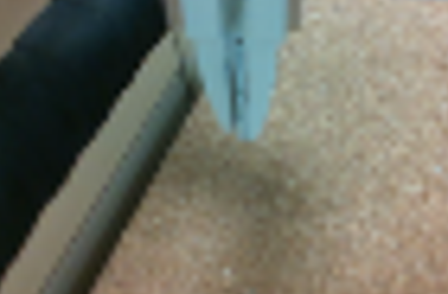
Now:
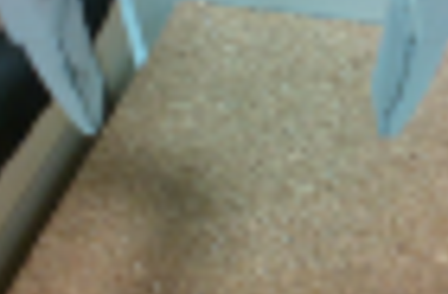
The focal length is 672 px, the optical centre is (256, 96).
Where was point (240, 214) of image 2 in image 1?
[337, 215]
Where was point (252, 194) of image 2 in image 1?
[352, 193]
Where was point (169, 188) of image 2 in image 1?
[258, 186]
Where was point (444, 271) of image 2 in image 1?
out of view
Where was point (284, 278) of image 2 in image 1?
[394, 288]
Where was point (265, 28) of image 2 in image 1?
[358, 12]
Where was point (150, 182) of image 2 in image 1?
[237, 179]
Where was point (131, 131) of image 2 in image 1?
[215, 123]
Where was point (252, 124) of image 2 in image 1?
[348, 116]
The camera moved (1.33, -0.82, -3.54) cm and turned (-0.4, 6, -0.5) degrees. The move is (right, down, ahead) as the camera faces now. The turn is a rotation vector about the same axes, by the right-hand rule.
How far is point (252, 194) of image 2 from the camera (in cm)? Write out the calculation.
Same point in image 1: (352, 193)
Lens distortion: small
Without the rotation = (352, 193) rotated by (0.4, -6, 0.5) degrees = (280, 188)
Shift in x = 280 - 252 = 28 px
Pixels from centre = 280 - 256 = 24 px
Depth = (focal length * move right - pixels from centre * move ahead) / shift = (672 * 1.33 - 24 * (-3.54)) / 28 = (893.76 - (-84.96)) / 28 = 978.72 / 28 = 35.0 cm
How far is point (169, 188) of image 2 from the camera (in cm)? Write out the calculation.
Same point in image 1: (258, 186)
Lens distortion: small
Without the rotation = (258, 186) rotated by (0.4, -6, 0.5) degrees = (187, 181)
Shift in x = 187 - 169 = 18 px
Pixels from centre = 187 - 256 = -69 px
Depth = (focal length * move right - pixels from centre * move ahead) / shift = (672 * 1.33 - (-69) * (-3.54)) / 18 = (893.76 - 244.26) / 18 = 649.5 / 18 = 36.1 cm
